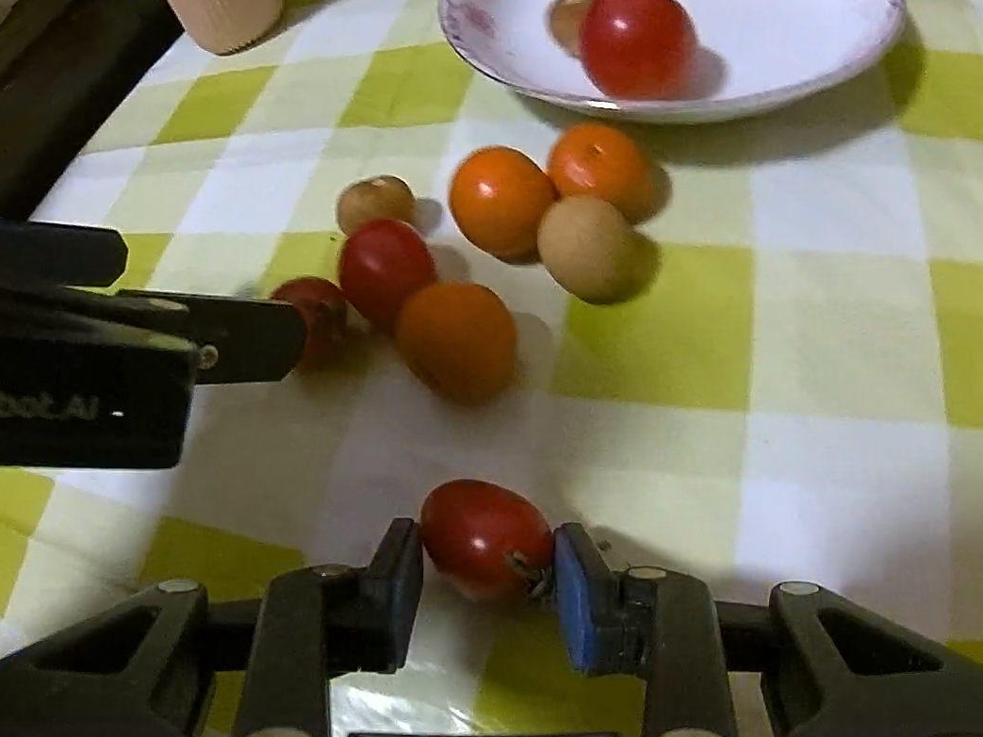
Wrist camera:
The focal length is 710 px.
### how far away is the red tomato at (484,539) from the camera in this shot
13.4 centimeters

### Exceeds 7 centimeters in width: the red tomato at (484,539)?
No

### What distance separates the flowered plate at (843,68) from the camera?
18.2 centimeters

